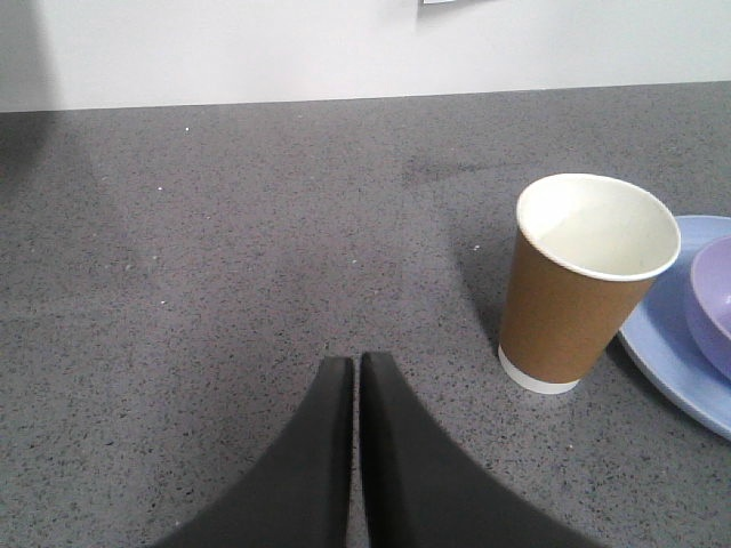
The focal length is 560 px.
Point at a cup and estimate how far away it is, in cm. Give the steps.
Pixel: (597, 239)
Edges: (577, 382), (604, 178)
Size in the image = √((604 − 577)² + (382 − 178)²) = 206 px
Actual size ≈ 13.4 cm
Distance from the camera = focal length × actual size / size in the image = 560 × 13.4 / 206 = 36.4 cm
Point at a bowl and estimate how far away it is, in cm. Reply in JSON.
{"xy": [709, 288], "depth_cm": 40.8}
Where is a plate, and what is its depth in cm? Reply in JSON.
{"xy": [656, 337], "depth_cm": 40.3}
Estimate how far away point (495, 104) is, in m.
0.670
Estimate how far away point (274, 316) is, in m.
0.428
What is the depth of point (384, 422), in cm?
8.8
